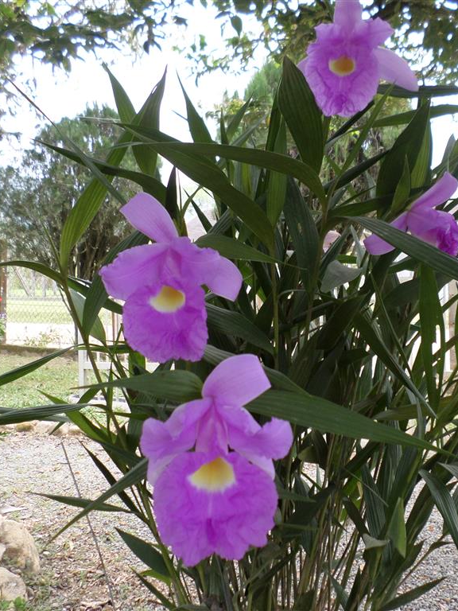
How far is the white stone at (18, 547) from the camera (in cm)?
176.8
